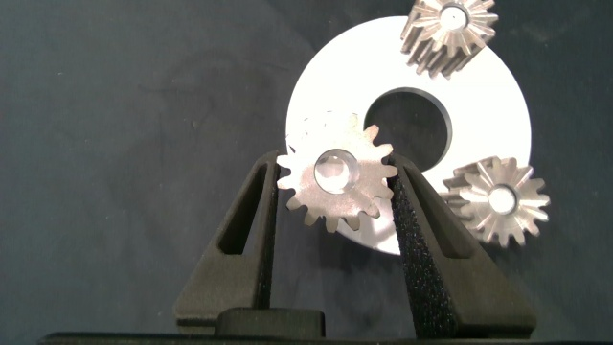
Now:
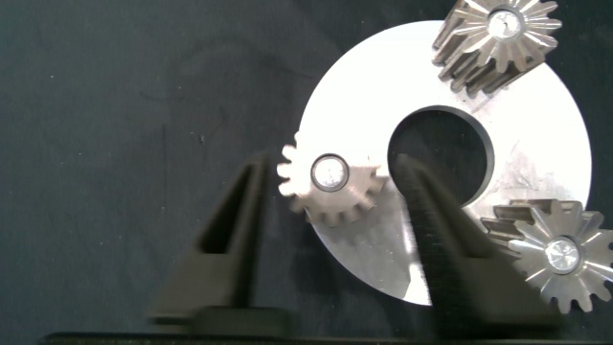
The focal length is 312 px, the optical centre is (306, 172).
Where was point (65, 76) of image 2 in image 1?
[71, 73]
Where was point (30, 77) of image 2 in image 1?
[39, 75]
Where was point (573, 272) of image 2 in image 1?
[510, 213]
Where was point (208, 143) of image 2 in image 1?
[201, 127]
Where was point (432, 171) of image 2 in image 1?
[398, 143]
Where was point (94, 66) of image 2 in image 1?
[97, 63]
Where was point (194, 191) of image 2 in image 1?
[190, 169]
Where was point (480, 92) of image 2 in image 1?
[439, 74]
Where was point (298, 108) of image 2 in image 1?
[278, 96]
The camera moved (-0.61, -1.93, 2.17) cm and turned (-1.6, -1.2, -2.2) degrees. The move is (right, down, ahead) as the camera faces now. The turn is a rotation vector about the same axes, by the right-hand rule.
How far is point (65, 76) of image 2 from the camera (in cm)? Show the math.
Same point in image 1: (71, 73)
Lens distortion: small
Without the rotation = (71, 73) rotated by (1.6, 1.2, 2.2) degrees = (83, 56)
Disparity in y = 56 − 76 = -20 px
Pixels from centre = 56 − 172 = -116 px
Depth = (focal length × move down − pixels from centre × move ahead) / disparity = (312 × (-1.93) − (-116) × 2.17) / (-20) = (-602.16 − (-251.72)) / (-20) = -350.44 / (-20) = 17.5 cm
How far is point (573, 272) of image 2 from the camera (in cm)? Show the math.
Same point in image 1: (510, 213)
Lens distortion: small
Without the rotation = (510, 213) rotated by (1.6, 1.2, 2.2) degrees = (517, 213)
Disparity in y = 213 − 272 = -59 px
Pixels from centre = 213 − 172 = 41 px
Depth = (focal length × move down − pixels from centre × move ahead) / disparity = (312 × (-1.93) − 41 × 2.17) / (-59) = (-602.16 − 88.97) / (-59) = -691.13 / (-59) = 11.7 cm
